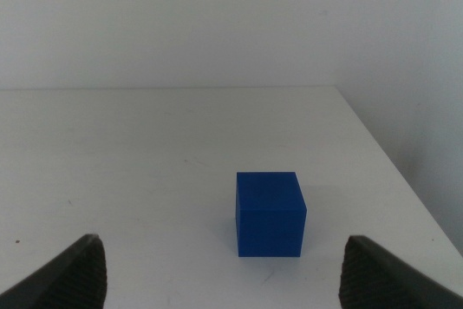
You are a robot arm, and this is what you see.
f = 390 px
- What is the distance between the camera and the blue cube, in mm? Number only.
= 295
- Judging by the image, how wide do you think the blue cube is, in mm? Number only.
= 52
